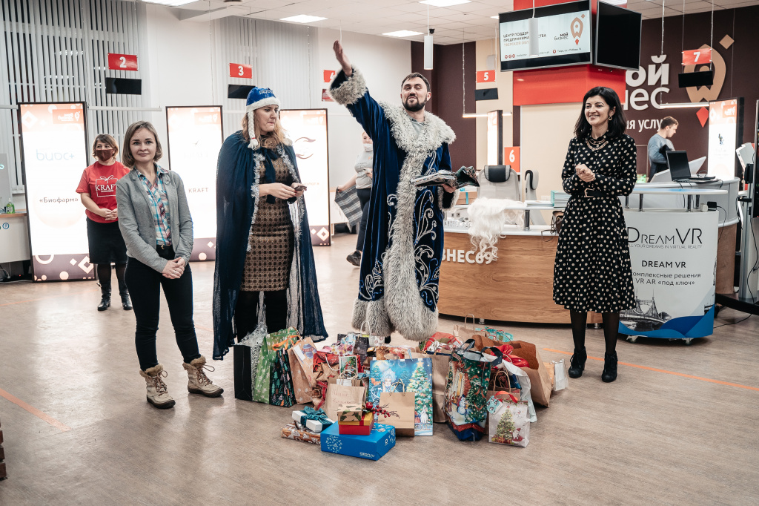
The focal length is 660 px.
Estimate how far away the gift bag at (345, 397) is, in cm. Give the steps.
Edges: (325, 400), (364, 400)
Actual span ≈ 19.0 cm
Span in the image = 364 − 325 = 39 px
Depth = focal length × actual span ÷ span in the image = 660 × 19.0 ÷ 39 = 321.5 cm
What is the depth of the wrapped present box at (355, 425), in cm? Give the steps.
Edges: (337, 422), (373, 423)
Actual span ≈ 15.8 cm
Span in the image = √((373 − 337)² + (423 − 422)²) = 36 px
Depth = focal length × actual span ÷ span in the image = 660 × 15.8 ÷ 36 = 289.7 cm
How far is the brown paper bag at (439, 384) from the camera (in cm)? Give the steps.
Edges: (437, 355), (444, 422)
Actual span ≈ 33.9 cm
Span in the image = √((444 − 437)² + (422 − 355)²) = 67 px
Depth = focal length × actual span ÷ span in the image = 660 × 33.9 ÷ 67 = 333.9 cm
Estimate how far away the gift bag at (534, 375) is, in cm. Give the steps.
Edges: (519, 340), (547, 406)
Actual span ≈ 37.3 cm
Span in the image = √((547 − 519)² + (406 − 340)²) = 72 px
Depth = focal length × actual span ÷ span in the image = 660 × 37.3 ÷ 72 = 341.9 cm
